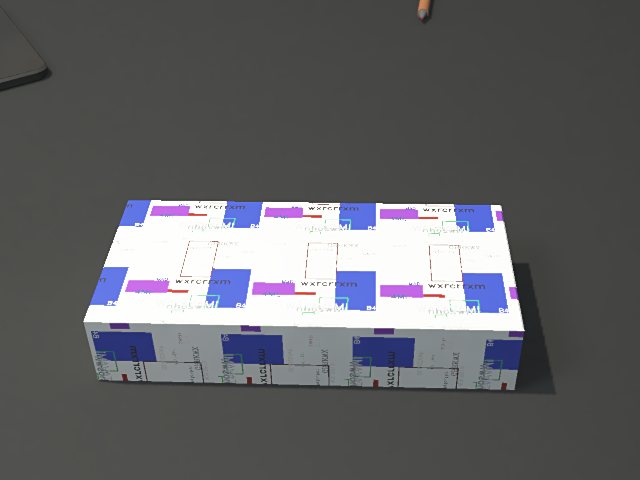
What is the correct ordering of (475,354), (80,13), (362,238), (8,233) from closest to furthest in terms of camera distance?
(475,354)
(362,238)
(8,233)
(80,13)

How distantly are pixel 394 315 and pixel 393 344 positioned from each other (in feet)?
0.039

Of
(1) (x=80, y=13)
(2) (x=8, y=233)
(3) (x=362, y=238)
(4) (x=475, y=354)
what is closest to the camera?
(4) (x=475, y=354)

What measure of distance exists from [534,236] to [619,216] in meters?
0.050

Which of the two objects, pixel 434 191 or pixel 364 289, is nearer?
pixel 364 289

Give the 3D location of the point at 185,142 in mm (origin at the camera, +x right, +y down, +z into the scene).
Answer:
(-81, -59, 539)

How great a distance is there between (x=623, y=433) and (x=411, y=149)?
224mm

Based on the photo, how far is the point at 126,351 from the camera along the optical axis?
37.6 cm

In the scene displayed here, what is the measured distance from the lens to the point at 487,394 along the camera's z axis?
37.8 centimetres

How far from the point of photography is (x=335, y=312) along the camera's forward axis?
36.6 centimetres

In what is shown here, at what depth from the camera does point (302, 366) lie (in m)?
0.376

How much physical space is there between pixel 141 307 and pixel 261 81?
26.5 centimetres

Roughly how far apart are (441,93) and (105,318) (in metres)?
0.299

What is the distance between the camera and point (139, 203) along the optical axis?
0.429 metres

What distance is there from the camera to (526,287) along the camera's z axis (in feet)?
1.412

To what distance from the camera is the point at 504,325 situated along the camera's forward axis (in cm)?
35.9

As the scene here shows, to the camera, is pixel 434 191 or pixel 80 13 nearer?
pixel 434 191

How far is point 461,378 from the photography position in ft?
1.233

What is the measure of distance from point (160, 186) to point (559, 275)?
22.2 centimetres

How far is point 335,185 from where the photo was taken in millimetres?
501

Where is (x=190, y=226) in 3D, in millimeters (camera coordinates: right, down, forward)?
(-60, -6, 414)

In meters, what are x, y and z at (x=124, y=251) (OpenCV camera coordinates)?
(-0.087, 0.005, 0.400)

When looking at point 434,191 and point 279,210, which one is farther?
point 434,191
